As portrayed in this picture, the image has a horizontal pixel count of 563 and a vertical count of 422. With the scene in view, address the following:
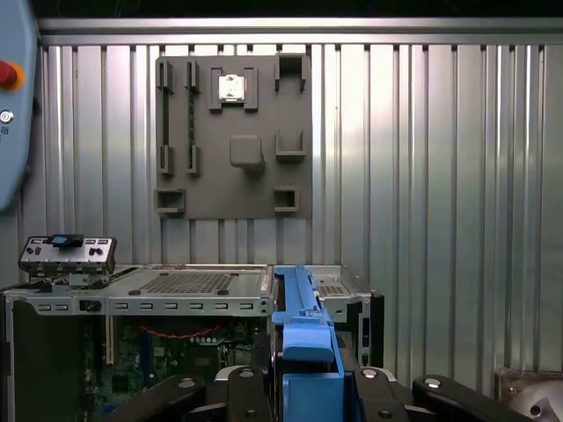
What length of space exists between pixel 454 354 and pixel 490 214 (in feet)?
0.663

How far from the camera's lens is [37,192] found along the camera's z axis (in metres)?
0.475

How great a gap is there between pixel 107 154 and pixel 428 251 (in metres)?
0.463

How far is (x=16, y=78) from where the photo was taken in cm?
43.4

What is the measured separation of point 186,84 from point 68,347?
358 mm

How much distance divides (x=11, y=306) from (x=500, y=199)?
1.908ft

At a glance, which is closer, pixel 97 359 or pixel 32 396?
pixel 32 396

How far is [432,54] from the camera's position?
1.552 ft

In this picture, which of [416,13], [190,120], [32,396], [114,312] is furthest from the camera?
[416,13]

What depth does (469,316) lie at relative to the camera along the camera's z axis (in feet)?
1.581

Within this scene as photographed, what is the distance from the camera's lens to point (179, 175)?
464 millimetres

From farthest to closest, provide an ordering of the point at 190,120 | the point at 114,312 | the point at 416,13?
the point at 416,13 → the point at 190,120 → the point at 114,312

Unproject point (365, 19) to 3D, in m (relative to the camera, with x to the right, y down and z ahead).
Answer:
(0.114, -0.267, 0.469)

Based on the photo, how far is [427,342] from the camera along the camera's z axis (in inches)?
19.00

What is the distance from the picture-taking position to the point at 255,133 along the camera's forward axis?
465 mm

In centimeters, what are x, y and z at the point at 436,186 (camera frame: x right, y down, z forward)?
(21.4, -4.0, 47.8)

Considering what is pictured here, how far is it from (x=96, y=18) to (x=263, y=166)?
1.028 ft

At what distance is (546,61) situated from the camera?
1.560 ft

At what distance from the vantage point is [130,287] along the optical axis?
1.126ft

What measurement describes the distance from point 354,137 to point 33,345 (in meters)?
0.442

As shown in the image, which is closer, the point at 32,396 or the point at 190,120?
the point at 32,396

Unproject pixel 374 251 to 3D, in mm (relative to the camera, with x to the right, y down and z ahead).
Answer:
(128, 50, 479)
